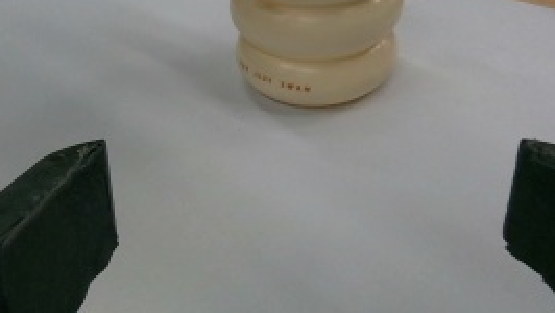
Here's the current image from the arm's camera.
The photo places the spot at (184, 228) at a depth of 8.5 inches.
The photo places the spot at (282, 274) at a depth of 7.7 inches.
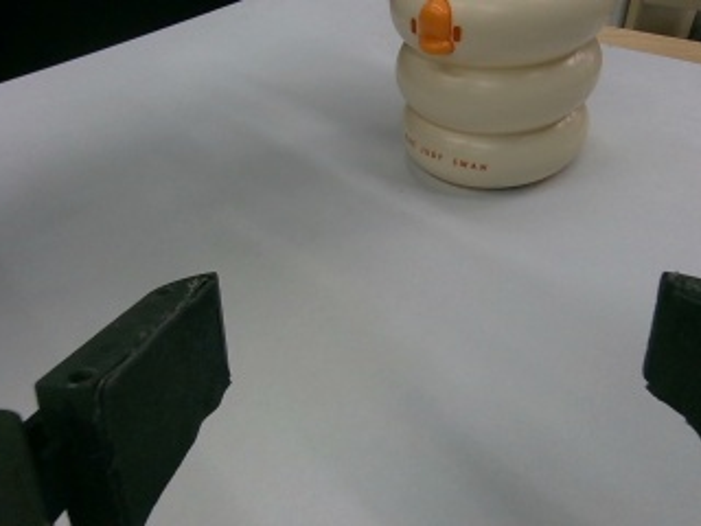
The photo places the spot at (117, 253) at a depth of 10.1 inches.
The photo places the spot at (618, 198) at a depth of 9.1 inches.
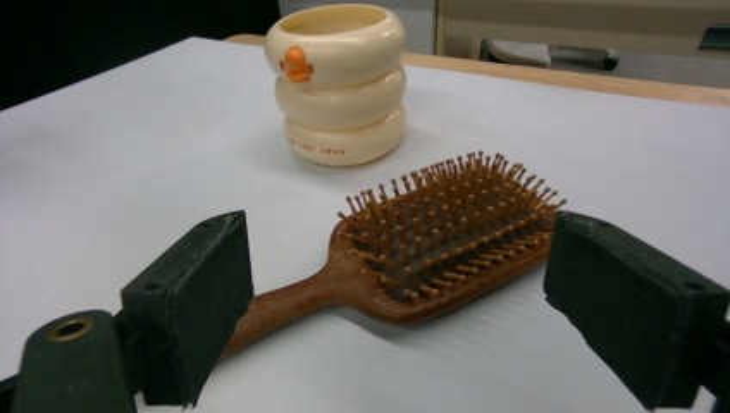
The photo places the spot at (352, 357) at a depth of 7.0 inches.
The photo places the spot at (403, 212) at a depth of 8.4 inches.
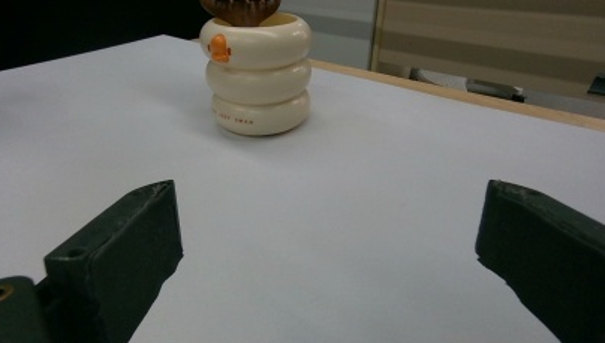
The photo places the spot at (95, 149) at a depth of 11.8 inches.
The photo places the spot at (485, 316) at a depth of 6.6 inches.
